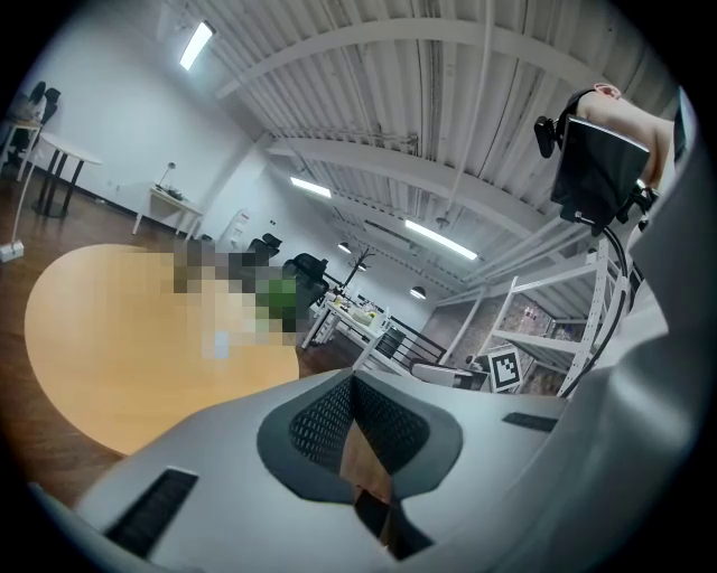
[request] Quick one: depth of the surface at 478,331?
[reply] I'd estimate 9.2 ft.
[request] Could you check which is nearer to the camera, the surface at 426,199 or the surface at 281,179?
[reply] the surface at 426,199
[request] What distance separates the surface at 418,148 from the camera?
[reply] Estimated at 5.8 ft.
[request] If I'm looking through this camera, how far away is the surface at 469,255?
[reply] Depth: 7.5 ft.
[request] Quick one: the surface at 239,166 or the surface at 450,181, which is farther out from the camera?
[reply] The surface at 239,166 is the farther one.
